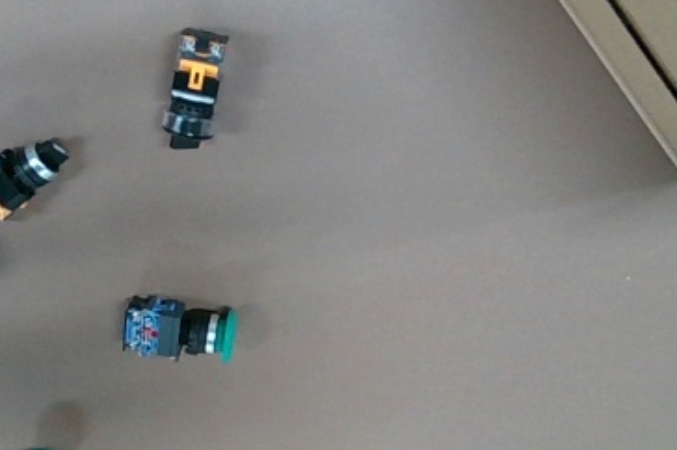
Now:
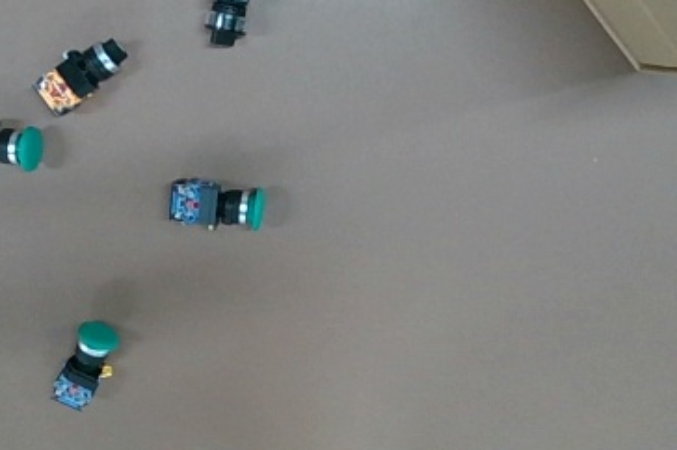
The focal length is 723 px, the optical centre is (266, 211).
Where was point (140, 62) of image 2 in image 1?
[84, 162]
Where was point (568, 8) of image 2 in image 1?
[607, 105]
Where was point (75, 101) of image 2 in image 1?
[4, 214]
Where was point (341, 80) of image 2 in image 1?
[329, 186]
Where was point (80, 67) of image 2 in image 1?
[9, 176]
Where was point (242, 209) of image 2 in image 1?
[210, 337]
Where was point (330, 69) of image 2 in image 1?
[316, 173]
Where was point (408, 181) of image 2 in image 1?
[406, 300]
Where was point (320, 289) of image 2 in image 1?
[302, 415]
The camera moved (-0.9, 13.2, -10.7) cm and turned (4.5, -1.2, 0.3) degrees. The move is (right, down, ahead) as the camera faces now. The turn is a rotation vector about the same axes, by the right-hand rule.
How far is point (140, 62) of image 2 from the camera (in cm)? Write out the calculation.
In image 1: (84, 162)
Lens distortion: small
Corrected for the turn = (84, 162) rotated by (-4.5, 1.2, -0.3) degrees = (100, 220)
Disparity in y = 220 - 62 = 158 px
Pixels from centre = 220 - 211 = 9 px
Depth = (focal length * move down - pixels from centre * move ahead) / disparity = (723 * 13.2 - 9 * (-10.7)) / 158 = (9543.6 - (-96.3)) / 158 = 9639.9 / 158 = 61.0 cm
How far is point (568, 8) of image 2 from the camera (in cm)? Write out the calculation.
In image 1: (607, 105)
Lens distortion: small
Corrected for the turn = (607, 105) rotated by (-4.5, 1.2, -0.3) degrees = (622, 160)
Disparity in y = 160 - 8 = 152 px
Pixels from centre = 160 - 211 = -51 px
Depth = (focal length * move down - pixels from centre * move ahead) / disparity = (723 * 13.2 - (-51) * (-10.7)) / 152 = (9543.6 - 545.7) / 152 = 8997.9 / 152 = 59.2 cm
